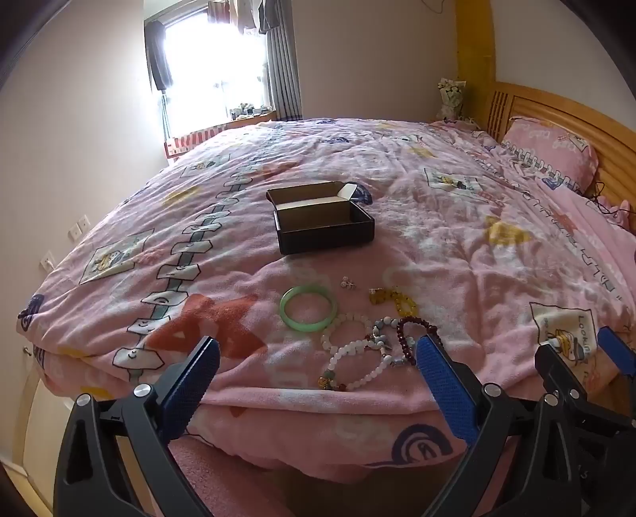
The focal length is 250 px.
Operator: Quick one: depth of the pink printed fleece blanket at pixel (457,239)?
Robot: About 40.5 centimeters.
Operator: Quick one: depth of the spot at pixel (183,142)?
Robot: About 195.0 centimeters.
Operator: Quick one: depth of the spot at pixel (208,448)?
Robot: About 21.3 centimeters.
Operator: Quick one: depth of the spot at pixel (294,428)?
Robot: About 21.2 centimeters.
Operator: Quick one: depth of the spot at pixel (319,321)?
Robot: About 30.0 centimeters.
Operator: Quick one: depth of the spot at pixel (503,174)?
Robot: About 71.0 centimeters.
